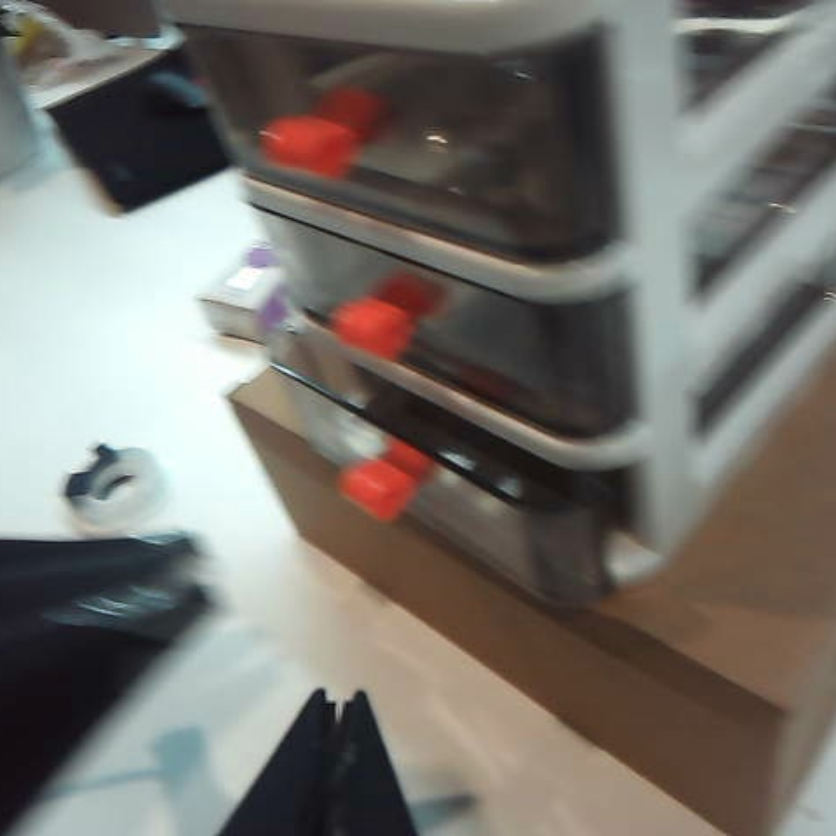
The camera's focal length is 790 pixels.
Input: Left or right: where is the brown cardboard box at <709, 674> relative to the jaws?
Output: right
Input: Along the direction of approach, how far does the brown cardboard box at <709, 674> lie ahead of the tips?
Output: 8.0 centimetres
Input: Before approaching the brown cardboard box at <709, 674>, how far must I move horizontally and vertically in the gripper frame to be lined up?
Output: 8.3 centimetres right; 8.3 centimetres down
